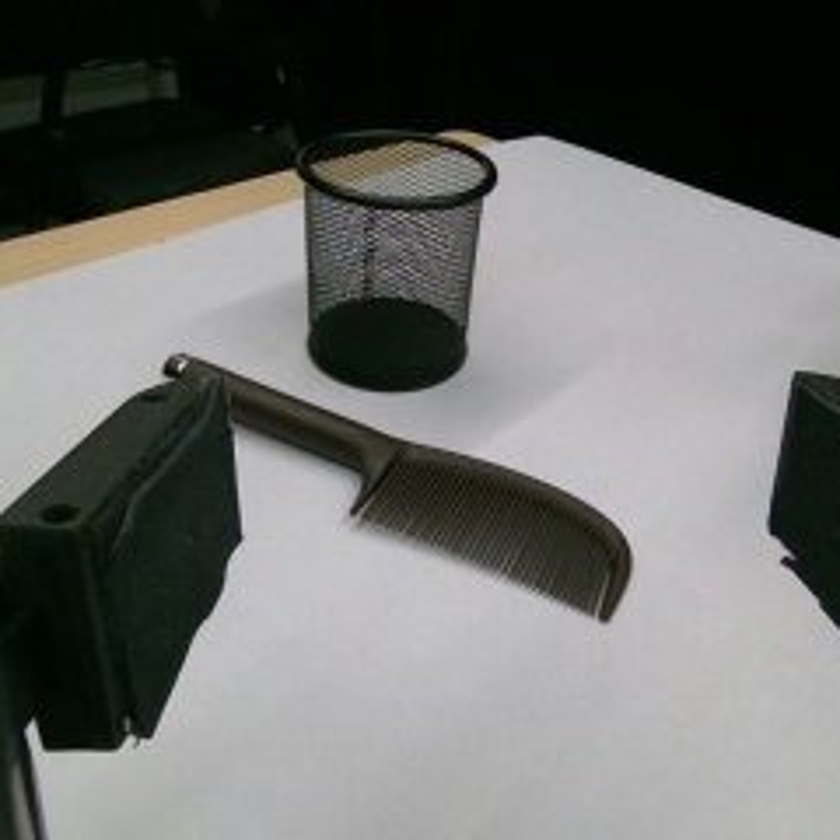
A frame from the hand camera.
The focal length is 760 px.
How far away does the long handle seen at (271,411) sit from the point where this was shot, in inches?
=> Estimated at 12.8 inches.
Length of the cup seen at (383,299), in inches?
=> About 5.0 inches, I think.
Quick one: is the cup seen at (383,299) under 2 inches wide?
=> nope
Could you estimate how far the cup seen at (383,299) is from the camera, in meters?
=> I'd say 0.342 meters.
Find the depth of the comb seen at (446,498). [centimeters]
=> 30.4 centimeters from the camera.
